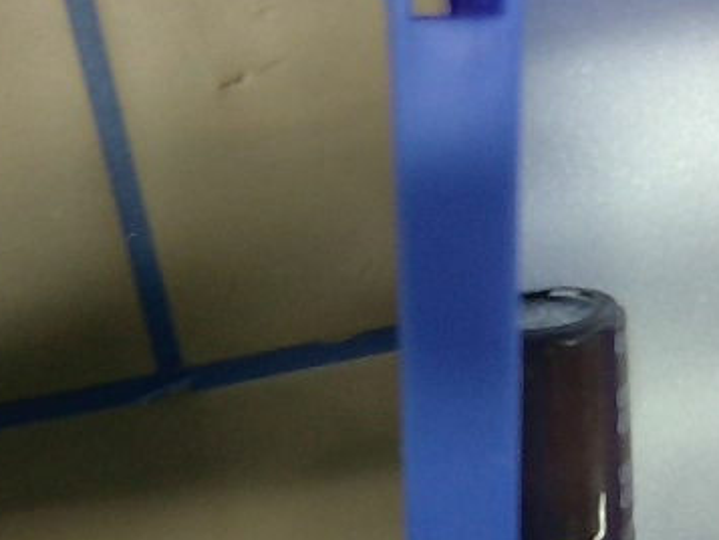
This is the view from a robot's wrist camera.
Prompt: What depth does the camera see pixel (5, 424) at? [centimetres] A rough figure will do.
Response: The range from the camera to pixel (5, 424) is 36 cm.

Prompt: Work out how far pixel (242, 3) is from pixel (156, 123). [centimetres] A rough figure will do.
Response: In the real scene, pixel (242, 3) and pixel (156, 123) are separated by 5 cm, point to point.

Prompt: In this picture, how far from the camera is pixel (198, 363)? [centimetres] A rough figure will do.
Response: Looking through the camera, pixel (198, 363) is about 35 cm away.

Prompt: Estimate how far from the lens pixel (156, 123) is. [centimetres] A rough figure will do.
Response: The range from the camera to pixel (156, 123) is 33 cm.

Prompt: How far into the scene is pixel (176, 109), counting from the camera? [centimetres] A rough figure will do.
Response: The estimated depth of pixel (176, 109) from the camera is 33 cm.

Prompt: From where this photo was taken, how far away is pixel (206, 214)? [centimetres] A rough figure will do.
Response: Pixel (206, 214) lies at roughly 34 cm from the camera.

